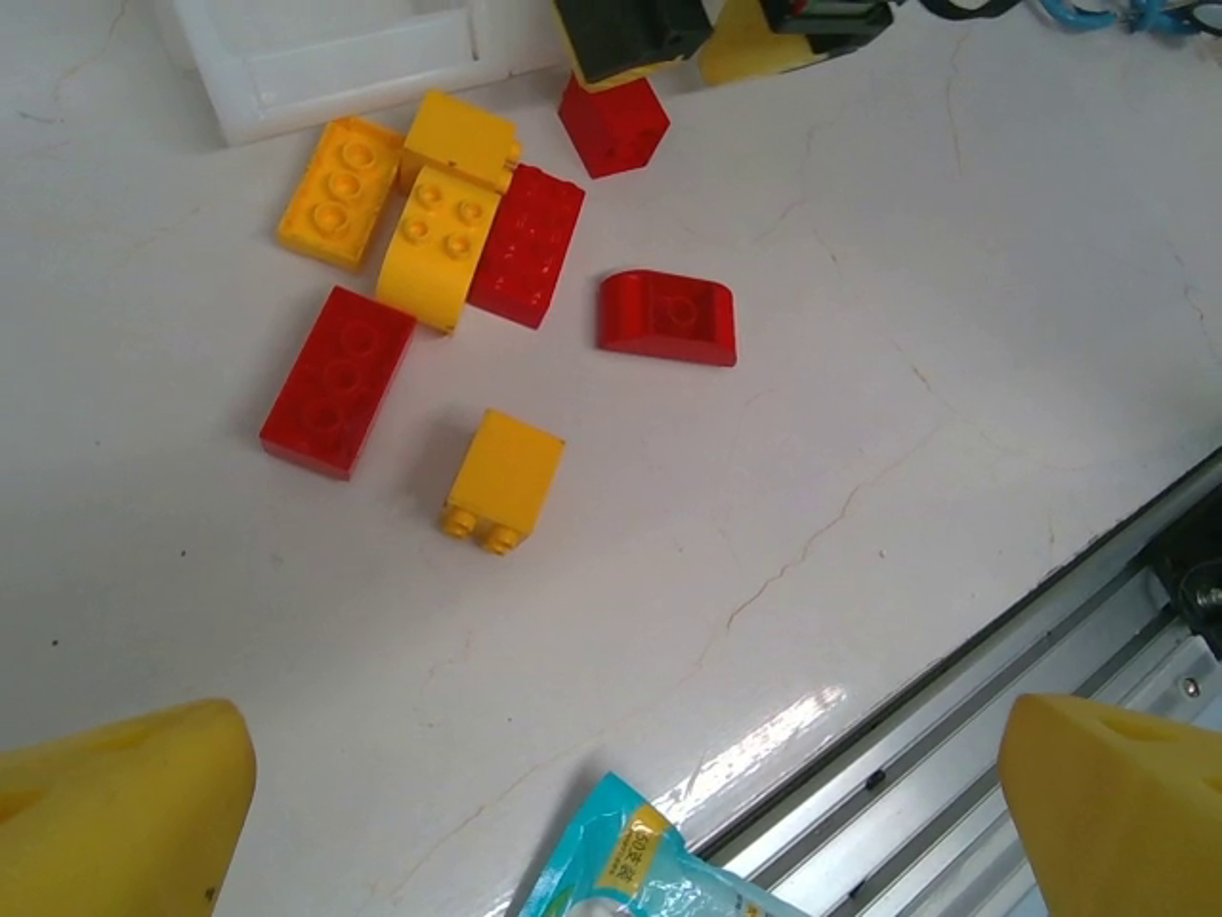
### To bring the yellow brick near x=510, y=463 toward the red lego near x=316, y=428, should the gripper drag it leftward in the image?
yes

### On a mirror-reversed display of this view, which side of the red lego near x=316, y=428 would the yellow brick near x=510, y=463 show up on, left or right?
left

